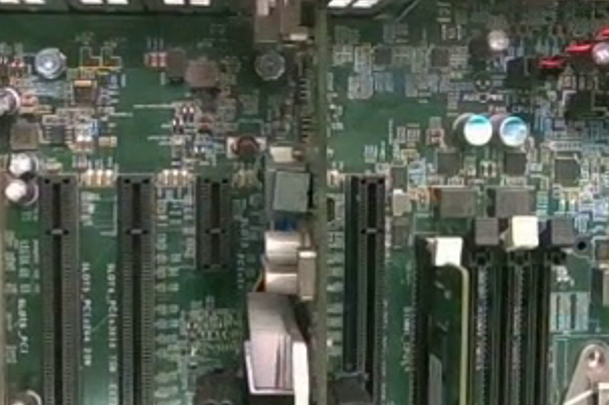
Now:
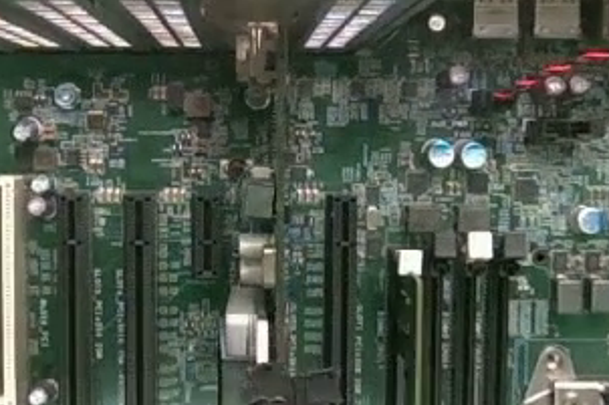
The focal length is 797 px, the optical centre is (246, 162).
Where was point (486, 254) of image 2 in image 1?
[531, 242]
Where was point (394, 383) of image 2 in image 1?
[424, 386]
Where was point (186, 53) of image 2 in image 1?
[189, 14]
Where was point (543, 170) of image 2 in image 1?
[585, 148]
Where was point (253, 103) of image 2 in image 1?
[264, 73]
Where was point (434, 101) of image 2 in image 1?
[467, 72]
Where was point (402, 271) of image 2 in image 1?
[438, 261]
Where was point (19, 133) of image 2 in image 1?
out of view
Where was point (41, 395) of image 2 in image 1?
out of view
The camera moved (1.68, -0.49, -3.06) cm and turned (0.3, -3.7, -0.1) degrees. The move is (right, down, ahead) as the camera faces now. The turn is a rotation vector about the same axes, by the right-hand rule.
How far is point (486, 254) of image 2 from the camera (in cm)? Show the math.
In image 1: (531, 242)
Lens distortion: small
Corrected for the turn = (531, 242) rotated by (-0.3, 3.7, 0.1) degrees = (591, 249)
Parallax in x = 591 - 486 = 105 px
Pixels from centre = 591 - 246 = 345 px
Depth = (focal length * move right - pixels from centre * move ahead) / parallax = (797 * 1.68 - 345 * (-3.06)) / 105 = (1338.96 - (-1055.7)) / 105 = 2394.66 / 105 = 22.8 cm
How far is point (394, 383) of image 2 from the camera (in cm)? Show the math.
In image 1: (424, 386)
Lens distortion: small
Corrected for the turn = (424, 386) rotated by (-0.3, 3.7, 0.1) degrees = (479, 395)
Parallax in x = 479 - 394 = 85 px
Pixels from centre = 479 - 246 = 233 px
Depth = (focal length * move right - pixels from centre * move ahead) / parallax = (797 * 1.68 - 233 * (-3.06)) / 85 = (1338.96 - (-712.98)) / 85 = 2051.94 / 85 = 24.1 cm
